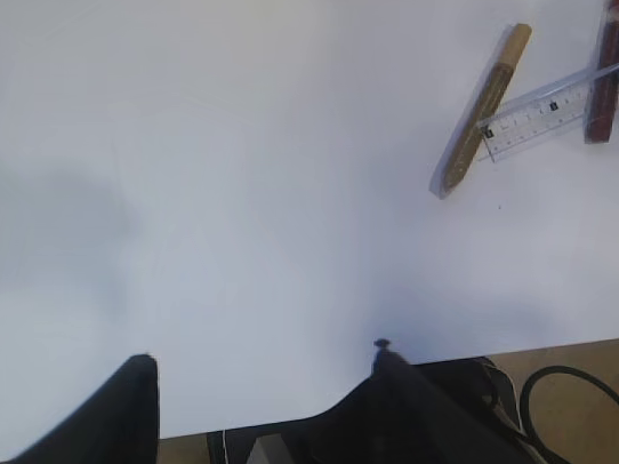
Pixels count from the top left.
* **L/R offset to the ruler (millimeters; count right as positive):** 202
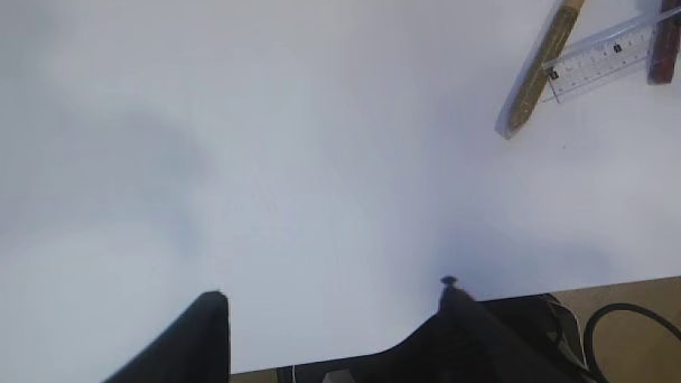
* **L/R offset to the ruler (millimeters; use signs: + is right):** 203
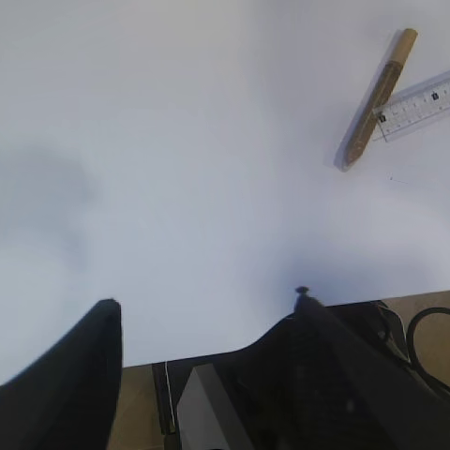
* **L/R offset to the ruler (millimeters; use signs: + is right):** 181
